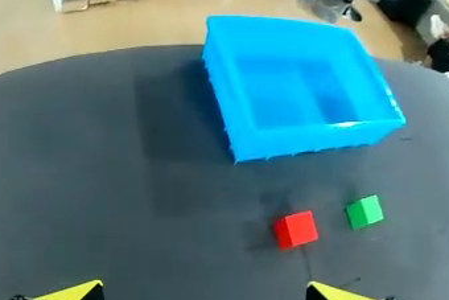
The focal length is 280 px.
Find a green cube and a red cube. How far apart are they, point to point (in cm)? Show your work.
Green cube: at (363, 212), depth ≈ 27.3 cm
Red cube: at (295, 230), depth ≈ 25.2 cm
Gap across the image ≈ 9.3 cm
Depth gap = 27.3 − 25.2 = 2.1 cm
Total distance = √(gap across the image² + depth gap²) = √(9.3² + 2.1²) = 9.5 cm
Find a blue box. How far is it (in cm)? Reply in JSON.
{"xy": [299, 85], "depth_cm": 35.1}
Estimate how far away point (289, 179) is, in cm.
30.1
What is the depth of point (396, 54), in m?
1.683
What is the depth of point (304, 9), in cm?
162.6
